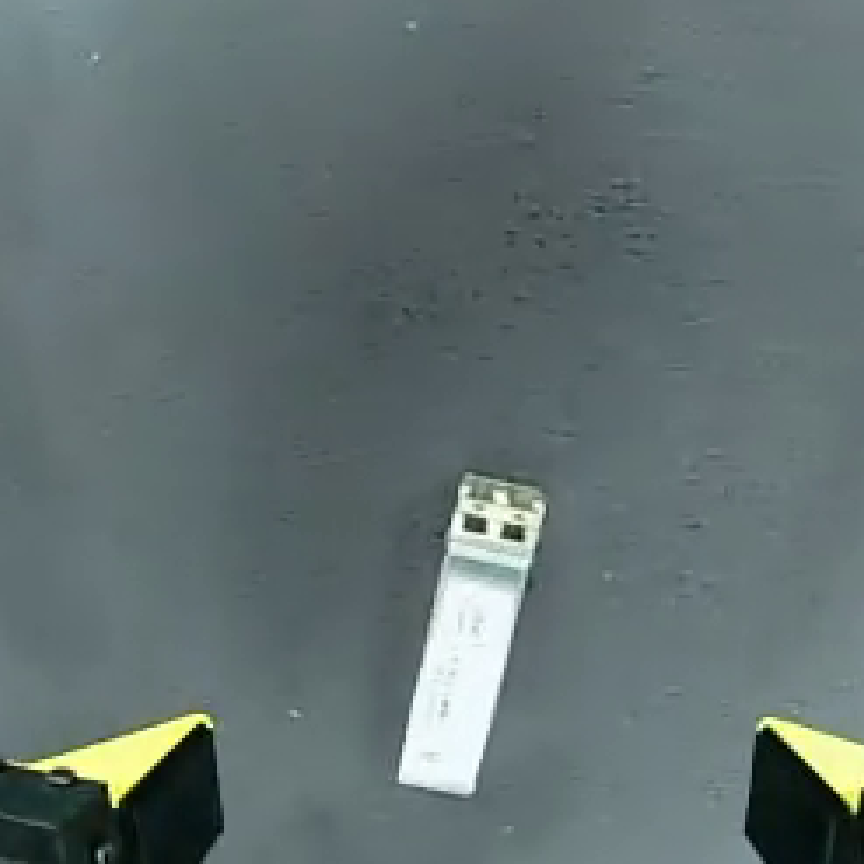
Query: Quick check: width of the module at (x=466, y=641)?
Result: about 14 millimetres
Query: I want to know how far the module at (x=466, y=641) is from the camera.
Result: about 116 millimetres
